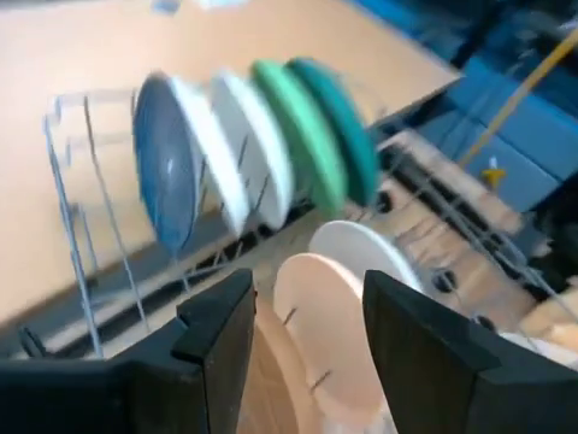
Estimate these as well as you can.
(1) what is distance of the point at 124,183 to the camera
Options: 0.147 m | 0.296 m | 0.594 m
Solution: 0.594 m
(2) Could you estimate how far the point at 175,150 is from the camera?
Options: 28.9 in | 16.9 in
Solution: 16.9 in
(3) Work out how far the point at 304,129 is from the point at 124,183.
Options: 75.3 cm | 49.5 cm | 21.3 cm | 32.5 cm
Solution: 32.5 cm
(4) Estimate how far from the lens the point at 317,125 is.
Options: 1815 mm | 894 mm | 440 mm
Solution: 440 mm
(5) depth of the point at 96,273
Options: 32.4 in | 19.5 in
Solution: 19.5 in
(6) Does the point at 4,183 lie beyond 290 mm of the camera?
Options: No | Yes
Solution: Yes
